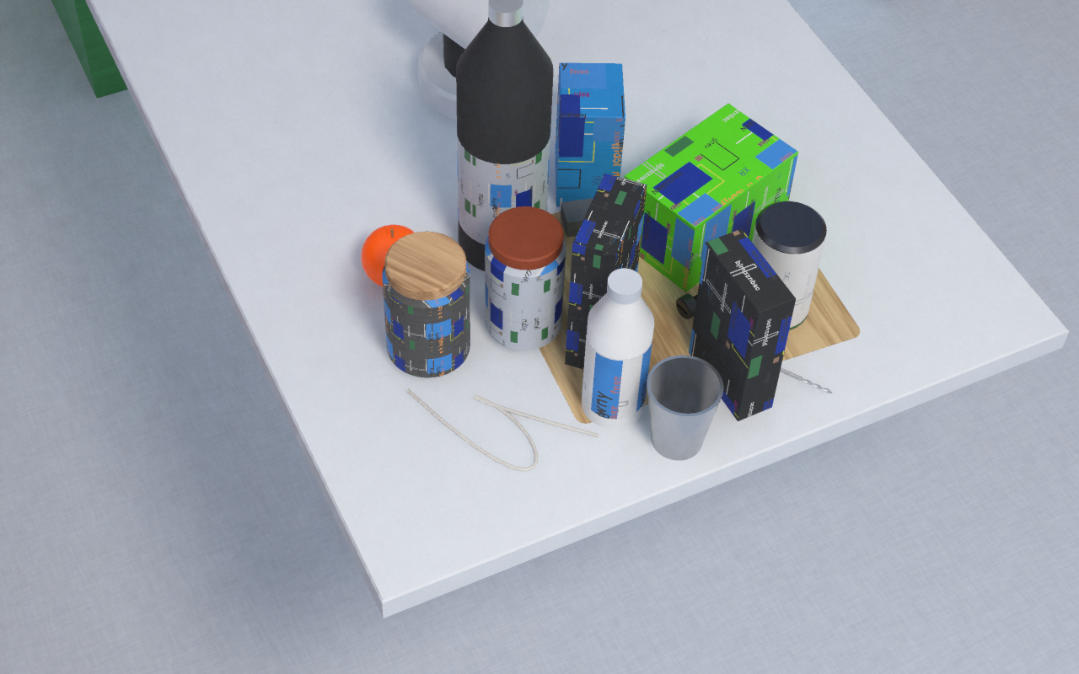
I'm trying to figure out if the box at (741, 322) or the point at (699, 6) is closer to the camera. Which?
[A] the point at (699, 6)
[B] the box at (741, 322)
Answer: B
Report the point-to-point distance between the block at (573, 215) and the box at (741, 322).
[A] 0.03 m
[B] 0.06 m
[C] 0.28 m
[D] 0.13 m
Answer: C
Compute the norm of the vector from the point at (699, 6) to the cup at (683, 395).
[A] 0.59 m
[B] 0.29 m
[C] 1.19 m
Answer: A
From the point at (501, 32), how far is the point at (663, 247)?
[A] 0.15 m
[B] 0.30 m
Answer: B
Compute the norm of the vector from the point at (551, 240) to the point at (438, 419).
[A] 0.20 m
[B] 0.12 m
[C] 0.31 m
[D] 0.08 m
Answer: A
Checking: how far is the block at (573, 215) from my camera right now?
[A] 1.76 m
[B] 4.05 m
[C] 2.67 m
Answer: A
